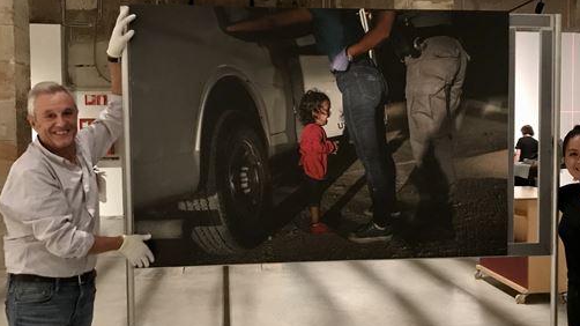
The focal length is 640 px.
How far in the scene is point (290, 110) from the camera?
2.90m

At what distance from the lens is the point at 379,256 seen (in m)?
3.02

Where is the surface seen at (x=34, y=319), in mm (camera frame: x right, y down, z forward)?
(-987, 605, 2487)

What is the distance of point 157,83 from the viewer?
2.77 m

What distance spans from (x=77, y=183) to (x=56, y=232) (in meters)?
0.26

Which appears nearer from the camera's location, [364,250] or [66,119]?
[66,119]

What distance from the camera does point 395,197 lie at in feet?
9.85

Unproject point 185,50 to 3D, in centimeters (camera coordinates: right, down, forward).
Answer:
(-45, -49, 278)

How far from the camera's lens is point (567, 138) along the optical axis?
9.57ft

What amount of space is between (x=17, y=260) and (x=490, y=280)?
19.0 ft

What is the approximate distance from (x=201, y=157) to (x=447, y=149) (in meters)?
1.17

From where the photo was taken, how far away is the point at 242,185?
2.90 metres

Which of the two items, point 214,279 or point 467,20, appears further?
point 214,279

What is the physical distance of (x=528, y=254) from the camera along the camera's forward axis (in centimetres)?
315

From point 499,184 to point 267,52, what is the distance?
1308 mm

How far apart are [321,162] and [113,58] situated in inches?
40.5

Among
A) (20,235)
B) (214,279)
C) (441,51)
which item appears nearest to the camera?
(20,235)

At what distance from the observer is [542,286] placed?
6050 mm

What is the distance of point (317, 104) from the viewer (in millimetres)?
2914

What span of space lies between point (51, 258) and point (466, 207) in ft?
6.18

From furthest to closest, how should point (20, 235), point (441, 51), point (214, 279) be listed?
point (214, 279)
point (441, 51)
point (20, 235)

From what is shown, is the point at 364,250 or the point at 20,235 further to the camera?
the point at 364,250

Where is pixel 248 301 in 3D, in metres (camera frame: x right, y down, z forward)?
(-0.41, 1.39, 6.43)
